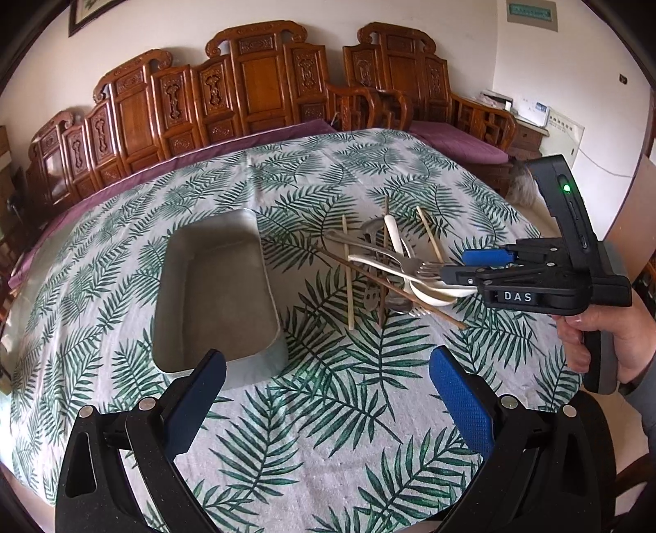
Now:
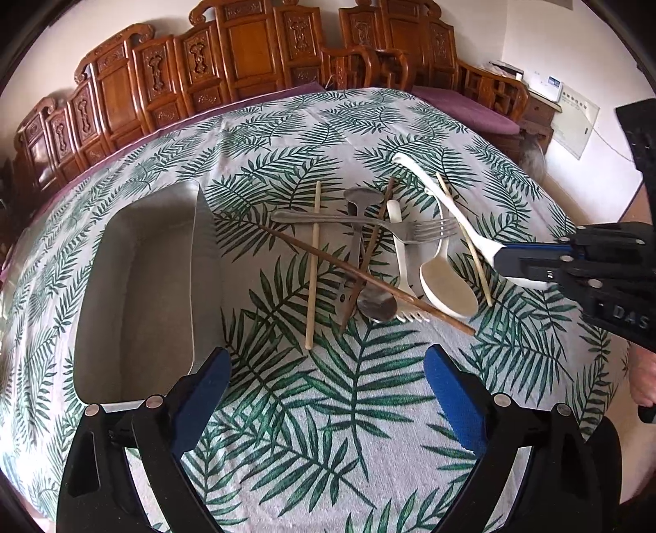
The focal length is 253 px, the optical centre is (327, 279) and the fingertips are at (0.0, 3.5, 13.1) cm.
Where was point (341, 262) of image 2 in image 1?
[367, 273]
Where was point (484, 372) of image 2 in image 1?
[470, 345]
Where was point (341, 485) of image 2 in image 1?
[376, 425]
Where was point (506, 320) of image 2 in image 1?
[484, 311]
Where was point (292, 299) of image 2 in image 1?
[331, 299]
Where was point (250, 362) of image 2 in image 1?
[304, 341]
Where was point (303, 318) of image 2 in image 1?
[340, 311]
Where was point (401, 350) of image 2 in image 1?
[410, 330]
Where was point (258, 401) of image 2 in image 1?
[311, 367]
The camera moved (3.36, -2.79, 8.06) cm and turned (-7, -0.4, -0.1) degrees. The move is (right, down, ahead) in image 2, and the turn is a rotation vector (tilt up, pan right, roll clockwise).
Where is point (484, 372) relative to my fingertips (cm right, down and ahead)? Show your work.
Same point in image 1: (470, 345)
Lens distortion: too large to triangulate
Depth by eye ≈ 15.3 cm
Right of the camera ≈ 11.8 cm
Down from the camera ≈ 7.0 cm
From the fingertips = (right, down, depth) - fingertips = (11.8, 7.0, 15.3) - (0.0, 3.5, 13.1) = (11.8, 3.5, 2.2) cm
Would closing now pinch that exact spot? no
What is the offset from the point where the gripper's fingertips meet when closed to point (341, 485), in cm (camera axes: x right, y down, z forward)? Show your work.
Same point in image 1: (376, 425)
Lens distortion: too large to triangulate
Depth by eye ≈ 11.8 cm
Right of the camera ≈ 0.9 cm
Down from the camera ≈ 12.8 cm
From the fingertips = (right, down, depth) - fingertips = (0.9, 12.8, 11.8) - (0.0, 3.5, 13.1) = (0.9, 9.3, -1.3) cm
Would closing now pinch that exact spot? no
